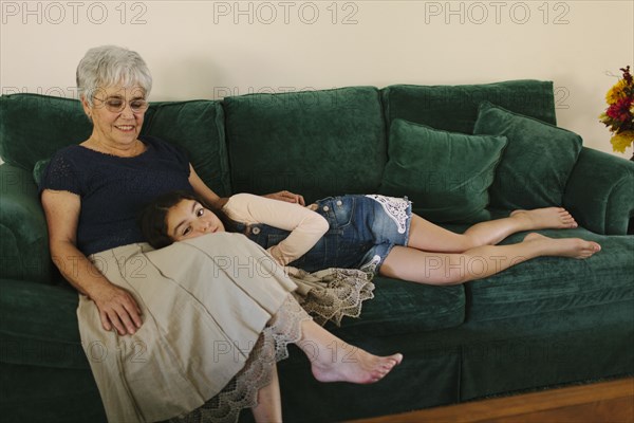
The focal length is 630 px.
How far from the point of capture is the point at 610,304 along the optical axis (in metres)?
2.09

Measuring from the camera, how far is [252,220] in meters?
1.94

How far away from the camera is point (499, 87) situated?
263cm

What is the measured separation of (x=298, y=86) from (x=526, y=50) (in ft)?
3.64

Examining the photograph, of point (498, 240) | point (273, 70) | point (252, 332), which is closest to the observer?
point (252, 332)

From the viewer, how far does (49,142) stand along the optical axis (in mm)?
2164

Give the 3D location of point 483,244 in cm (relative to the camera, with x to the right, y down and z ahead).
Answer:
(57, 11, 215)

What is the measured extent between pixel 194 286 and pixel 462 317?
32.8 inches

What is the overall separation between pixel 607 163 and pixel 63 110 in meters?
1.97

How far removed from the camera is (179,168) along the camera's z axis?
6.94ft

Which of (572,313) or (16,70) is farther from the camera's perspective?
(16,70)

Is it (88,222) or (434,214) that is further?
(434,214)

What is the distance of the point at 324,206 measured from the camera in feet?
6.73

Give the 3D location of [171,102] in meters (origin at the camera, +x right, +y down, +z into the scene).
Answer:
(-0.55, -0.41, 2.36)

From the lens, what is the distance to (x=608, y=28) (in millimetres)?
3027

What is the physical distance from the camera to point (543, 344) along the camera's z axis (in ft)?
6.77

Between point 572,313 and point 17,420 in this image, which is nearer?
point 17,420

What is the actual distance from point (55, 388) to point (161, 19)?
148 centimetres

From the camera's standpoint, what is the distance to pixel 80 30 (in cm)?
244

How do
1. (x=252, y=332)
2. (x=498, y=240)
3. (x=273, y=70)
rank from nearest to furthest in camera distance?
(x=252, y=332)
(x=498, y=240)
(x=273, y=70)

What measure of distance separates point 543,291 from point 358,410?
69 centimetres

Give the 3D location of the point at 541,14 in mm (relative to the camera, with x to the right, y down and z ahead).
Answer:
(1042, -915, 2908)

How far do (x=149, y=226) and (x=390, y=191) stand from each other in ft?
3.21
